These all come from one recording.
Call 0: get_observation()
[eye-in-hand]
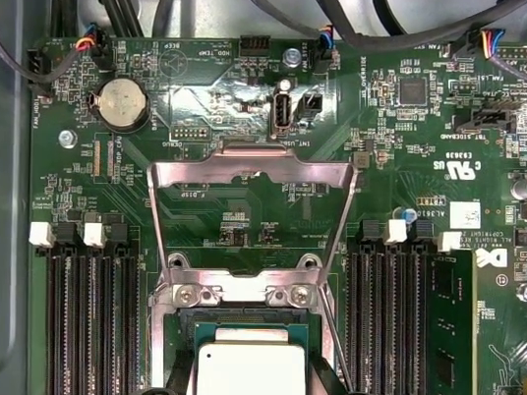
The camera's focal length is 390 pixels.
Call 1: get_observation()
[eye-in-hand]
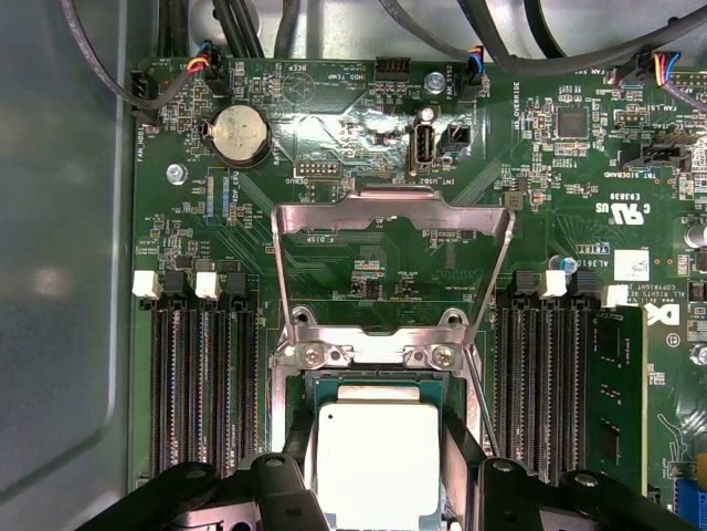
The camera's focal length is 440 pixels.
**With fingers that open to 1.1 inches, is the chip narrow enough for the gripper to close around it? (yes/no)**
Yes.

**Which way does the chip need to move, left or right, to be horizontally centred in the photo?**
Left.

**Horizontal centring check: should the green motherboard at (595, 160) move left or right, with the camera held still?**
Left.

